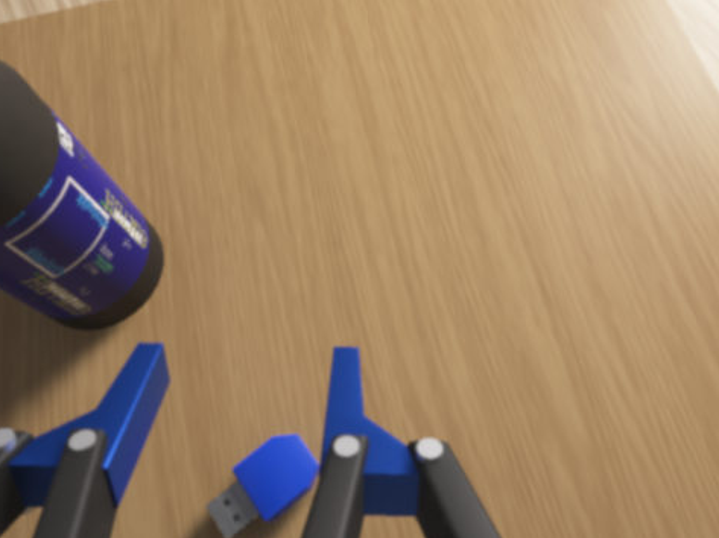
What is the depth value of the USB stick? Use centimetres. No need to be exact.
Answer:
I'd estimate 20 centimeters.
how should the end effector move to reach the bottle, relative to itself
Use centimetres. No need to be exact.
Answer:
6 centimeters left, 3 centimeters up and 2 centimeters forward from the fingertips.
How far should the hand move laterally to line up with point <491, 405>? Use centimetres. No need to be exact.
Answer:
It's 6 centimeters right.
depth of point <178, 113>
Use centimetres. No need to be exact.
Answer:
Roughly 27 centimeters.
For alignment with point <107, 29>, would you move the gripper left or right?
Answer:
Left!
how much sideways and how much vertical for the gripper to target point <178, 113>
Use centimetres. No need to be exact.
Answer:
Move 5 centimeters left and 1 centimeter up.
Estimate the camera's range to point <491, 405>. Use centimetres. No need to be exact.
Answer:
22 centimeters or so.
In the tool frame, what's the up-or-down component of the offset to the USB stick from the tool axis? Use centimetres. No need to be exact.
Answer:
Around 6 centimeters down, I think.
